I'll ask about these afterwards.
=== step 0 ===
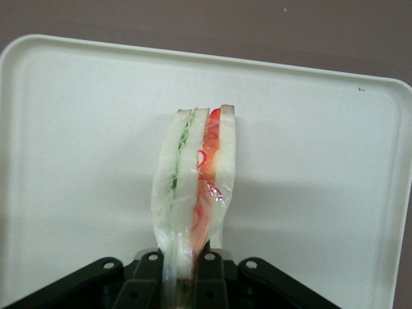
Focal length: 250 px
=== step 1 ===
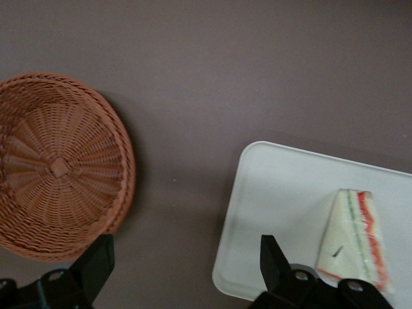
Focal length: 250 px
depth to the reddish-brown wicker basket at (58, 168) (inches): 16.7
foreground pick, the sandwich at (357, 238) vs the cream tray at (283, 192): sandwich
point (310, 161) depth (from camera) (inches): 15.6
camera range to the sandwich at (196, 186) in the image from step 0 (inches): 5.3
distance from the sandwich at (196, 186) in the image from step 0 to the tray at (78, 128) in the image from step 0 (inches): 5.8
